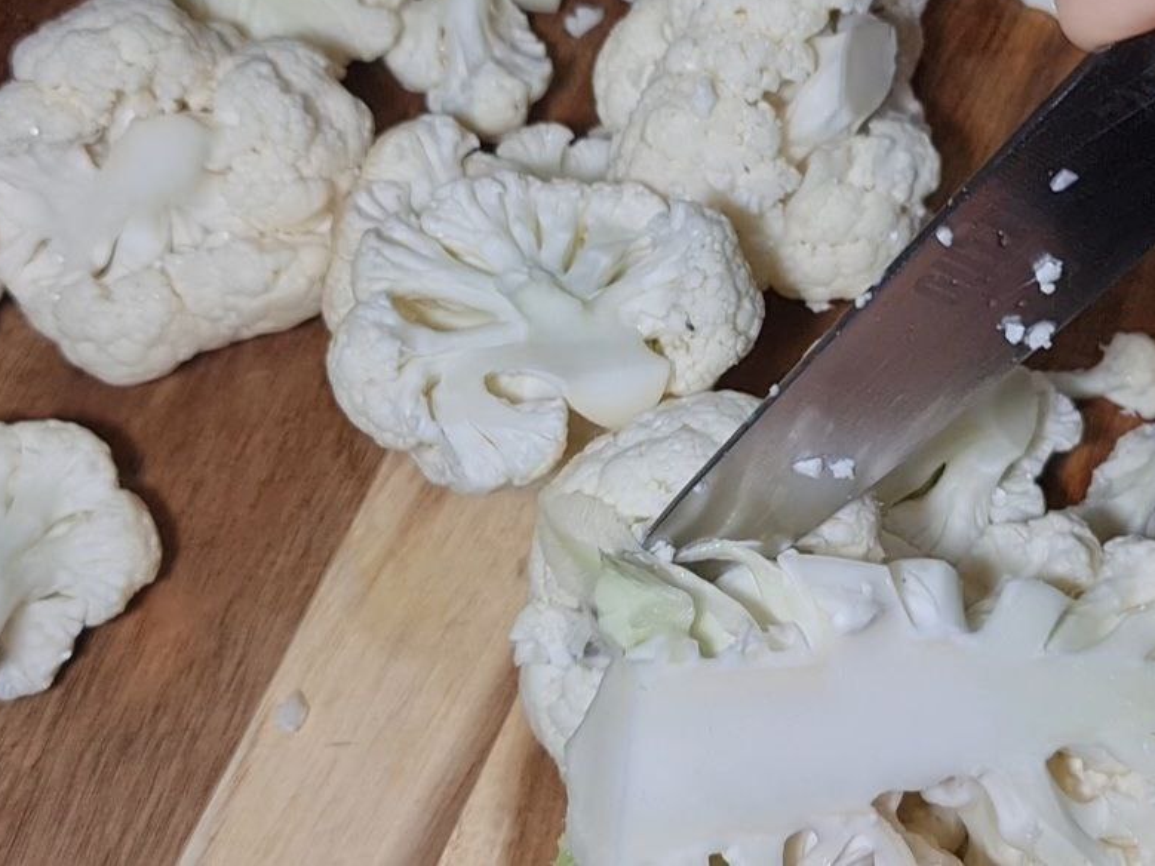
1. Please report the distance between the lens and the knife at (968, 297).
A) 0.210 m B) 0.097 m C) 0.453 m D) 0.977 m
C
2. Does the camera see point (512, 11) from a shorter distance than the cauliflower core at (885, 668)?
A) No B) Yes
A
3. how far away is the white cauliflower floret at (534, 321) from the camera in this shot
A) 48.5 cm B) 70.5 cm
A
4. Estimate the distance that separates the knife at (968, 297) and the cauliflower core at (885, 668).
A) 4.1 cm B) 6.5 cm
B
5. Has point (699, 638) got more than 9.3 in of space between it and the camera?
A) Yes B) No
A
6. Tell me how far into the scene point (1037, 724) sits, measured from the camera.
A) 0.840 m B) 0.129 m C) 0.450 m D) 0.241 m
C
